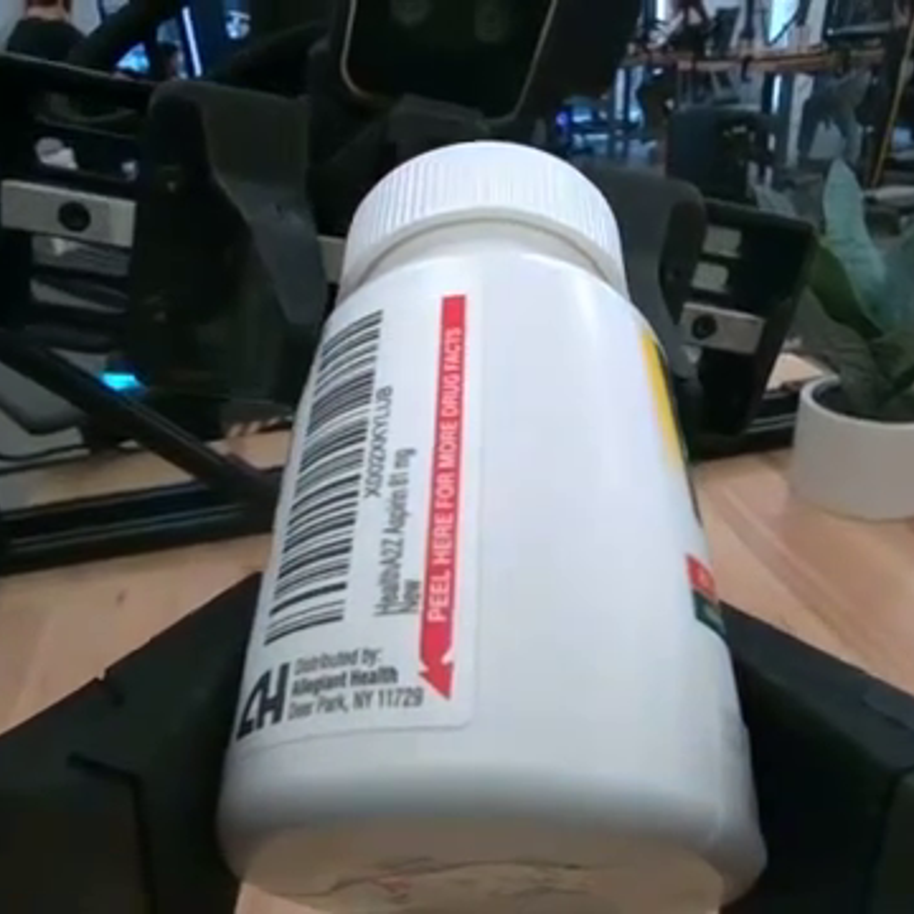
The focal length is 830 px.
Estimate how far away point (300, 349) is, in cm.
11.3
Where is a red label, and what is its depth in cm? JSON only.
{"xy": [453, 318], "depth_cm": 9.1}
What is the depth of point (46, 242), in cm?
17.6
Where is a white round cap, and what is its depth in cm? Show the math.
Pixel: (476, 181)
Endpoints: (354, 218), (613, 218)
Apparent span = 613 - 354 = 259 px
True span ≈ 3.6 cm
Distance = focal length × true span / apparent span = 830 × 3.6 / 259 = 11.5 cm
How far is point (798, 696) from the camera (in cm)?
7.1
